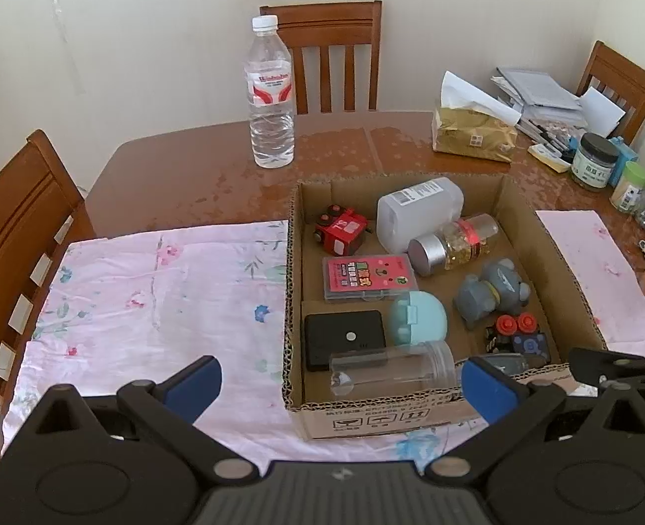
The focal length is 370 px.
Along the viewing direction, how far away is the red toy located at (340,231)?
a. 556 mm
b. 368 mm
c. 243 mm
b.
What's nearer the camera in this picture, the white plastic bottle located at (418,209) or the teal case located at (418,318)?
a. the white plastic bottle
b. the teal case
b.
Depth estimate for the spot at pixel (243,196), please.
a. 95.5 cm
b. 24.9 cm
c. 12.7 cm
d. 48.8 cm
d.
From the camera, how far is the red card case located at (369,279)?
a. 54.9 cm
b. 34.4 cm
b.
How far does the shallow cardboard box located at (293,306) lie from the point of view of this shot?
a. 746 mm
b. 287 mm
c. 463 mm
b.
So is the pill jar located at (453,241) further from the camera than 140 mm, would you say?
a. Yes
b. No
a.
